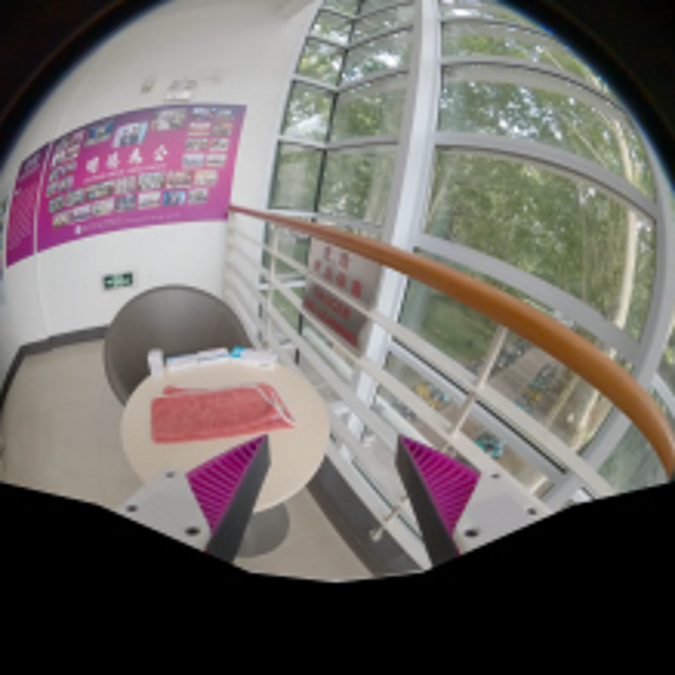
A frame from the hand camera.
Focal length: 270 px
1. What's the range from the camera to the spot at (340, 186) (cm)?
Somewhere near 242.0 cm.
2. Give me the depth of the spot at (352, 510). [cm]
The camera is 106.4 cm from the spot at (352, 510).
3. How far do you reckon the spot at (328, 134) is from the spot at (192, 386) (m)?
Approximately 2.836 m.
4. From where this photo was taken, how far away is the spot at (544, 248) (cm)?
That's 106.2 cm.
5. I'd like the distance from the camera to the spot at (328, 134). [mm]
It's roughly 2289 mm from the lens.
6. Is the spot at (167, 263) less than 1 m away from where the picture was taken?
No.
